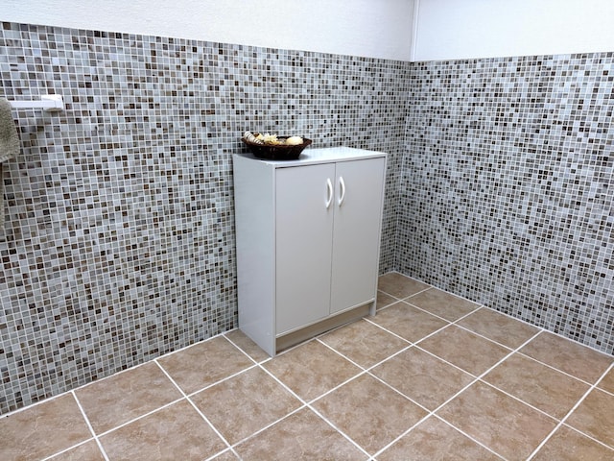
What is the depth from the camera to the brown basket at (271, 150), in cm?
206.2
